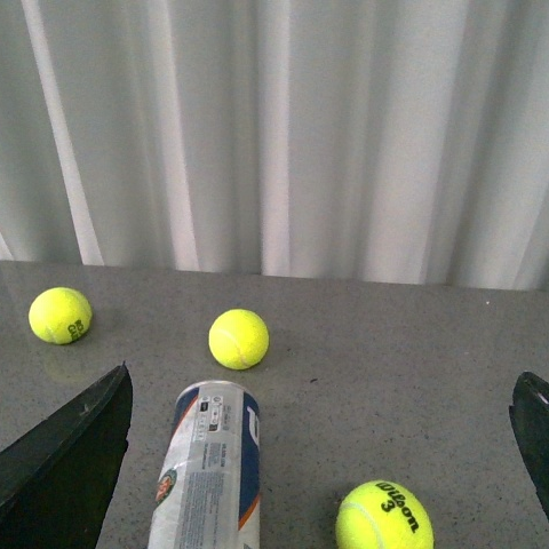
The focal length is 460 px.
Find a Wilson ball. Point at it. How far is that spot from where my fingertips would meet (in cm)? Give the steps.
Where the fingertips would meet: at (313, 382), depth ≈ 10.0 cm
Wilson ball: at (382, 518), depth ≈ 30.2 cm
Ahead = object depth − fingertip depth = 30.2 − 10.0 = 20.2 cm
Right of the fingertips ≈ 6.2 cm
Down from the fingertips ≈ 13.7 cm
Total distance = √(ahead² + right² + down²) = √(20.2² + 6.2² + 13.7²) = 25.2 cm
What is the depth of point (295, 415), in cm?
46.8
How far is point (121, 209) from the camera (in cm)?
70.0
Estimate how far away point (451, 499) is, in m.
0.385
